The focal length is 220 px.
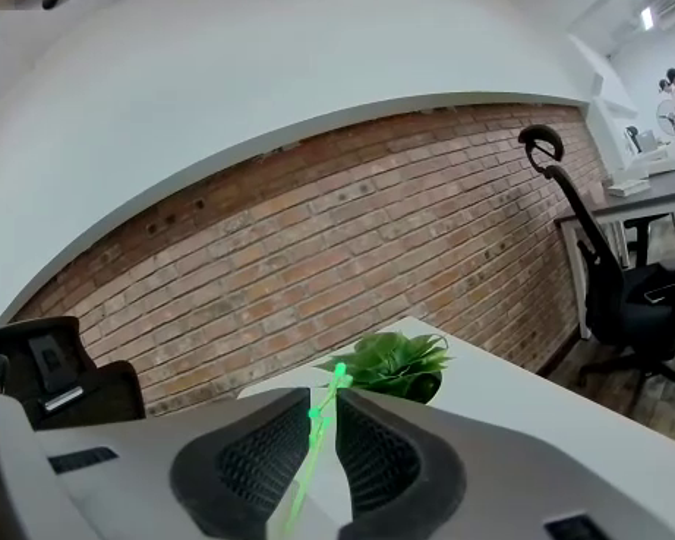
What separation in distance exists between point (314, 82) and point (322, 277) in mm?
655

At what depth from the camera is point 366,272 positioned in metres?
0.746

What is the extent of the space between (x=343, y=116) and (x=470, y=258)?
703 mm

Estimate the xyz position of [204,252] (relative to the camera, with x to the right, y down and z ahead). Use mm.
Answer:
(-439, -63, 659)

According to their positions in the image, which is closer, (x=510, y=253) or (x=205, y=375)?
(x=205, y=375)

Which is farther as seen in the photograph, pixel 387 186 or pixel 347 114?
pixel 387 186

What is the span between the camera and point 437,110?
2.766 feet

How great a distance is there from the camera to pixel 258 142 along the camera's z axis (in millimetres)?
607

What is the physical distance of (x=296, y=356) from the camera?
0.688m

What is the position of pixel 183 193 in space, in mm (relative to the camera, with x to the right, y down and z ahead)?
(-530, -275, 655)

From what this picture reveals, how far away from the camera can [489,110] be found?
35.59 inches

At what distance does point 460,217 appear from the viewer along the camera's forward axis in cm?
82.7

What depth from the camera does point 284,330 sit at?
0.688 meters

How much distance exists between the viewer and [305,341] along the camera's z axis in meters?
0.696

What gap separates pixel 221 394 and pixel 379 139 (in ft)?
3.582

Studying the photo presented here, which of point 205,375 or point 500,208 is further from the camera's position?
point 500,208

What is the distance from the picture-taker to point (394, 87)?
2.183 feet

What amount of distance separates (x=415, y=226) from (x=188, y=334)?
88.2 centimetres

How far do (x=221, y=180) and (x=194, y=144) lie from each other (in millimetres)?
160

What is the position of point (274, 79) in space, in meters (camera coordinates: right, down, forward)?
(-0.194, -0.633, 0.593)

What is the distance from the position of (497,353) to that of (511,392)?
2.598ft
